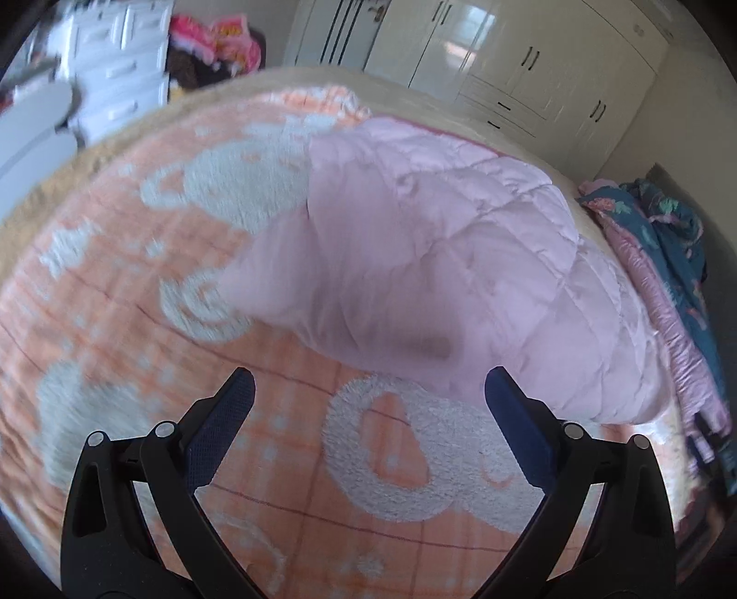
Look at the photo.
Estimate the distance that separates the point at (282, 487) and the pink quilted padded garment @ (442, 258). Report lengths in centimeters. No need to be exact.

16 cm

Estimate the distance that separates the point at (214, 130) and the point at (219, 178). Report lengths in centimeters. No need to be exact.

14 cm

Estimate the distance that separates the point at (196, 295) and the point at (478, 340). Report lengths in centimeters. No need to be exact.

19 cm

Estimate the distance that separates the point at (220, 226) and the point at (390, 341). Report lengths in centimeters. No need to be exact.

18 cm

